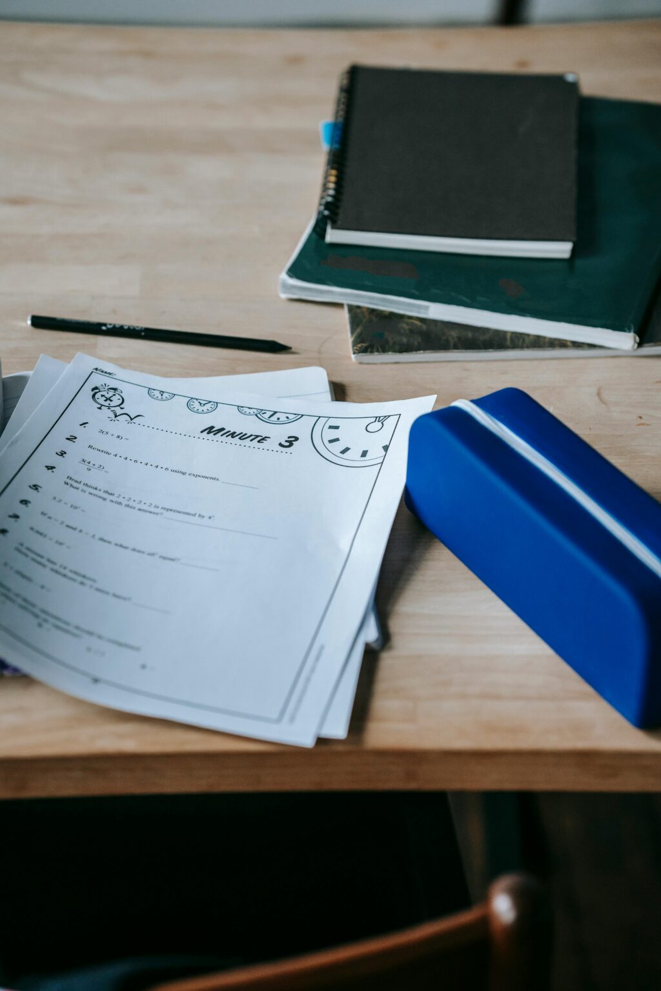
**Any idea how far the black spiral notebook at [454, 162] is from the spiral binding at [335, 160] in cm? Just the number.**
8.7

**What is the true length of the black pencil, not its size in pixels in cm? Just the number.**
17.4

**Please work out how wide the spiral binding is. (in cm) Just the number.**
1.0

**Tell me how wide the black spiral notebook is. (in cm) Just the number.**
17.9

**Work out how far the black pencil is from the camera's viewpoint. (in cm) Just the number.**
85.5

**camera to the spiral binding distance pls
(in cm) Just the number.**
93.6

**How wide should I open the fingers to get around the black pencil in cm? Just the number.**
0.8

